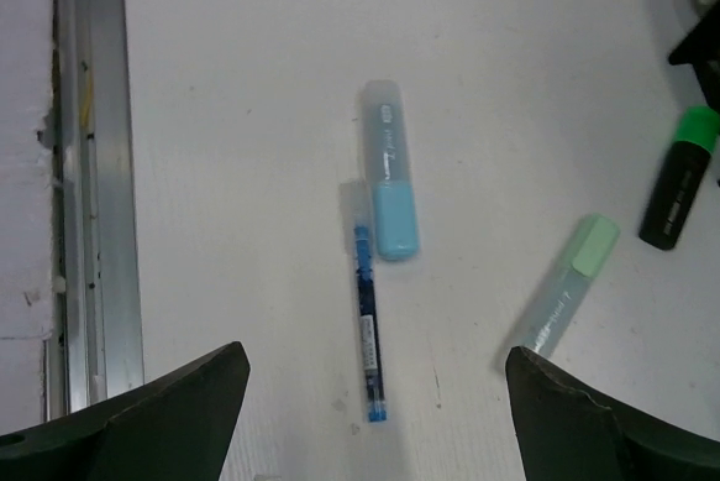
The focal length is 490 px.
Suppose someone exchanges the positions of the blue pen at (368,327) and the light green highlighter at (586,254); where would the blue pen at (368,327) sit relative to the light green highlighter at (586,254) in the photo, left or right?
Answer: right
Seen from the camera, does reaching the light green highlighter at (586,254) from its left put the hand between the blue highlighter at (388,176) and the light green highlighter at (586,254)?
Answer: yes
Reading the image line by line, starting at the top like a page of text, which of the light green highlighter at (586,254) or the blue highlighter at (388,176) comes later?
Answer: the light green highlighter
